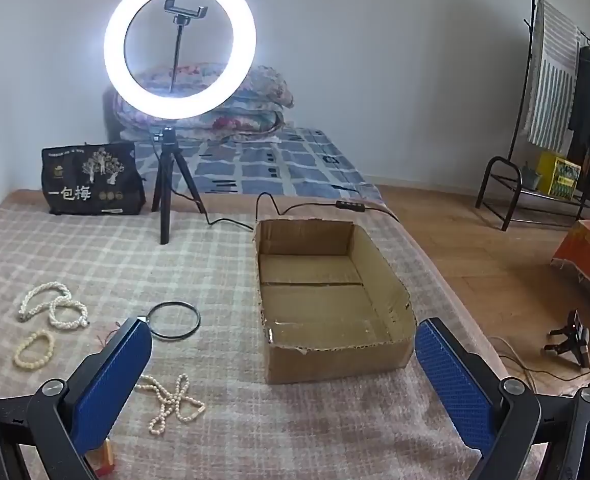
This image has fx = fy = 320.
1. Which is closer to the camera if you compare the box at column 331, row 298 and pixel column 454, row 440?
pixel column 454, row 440
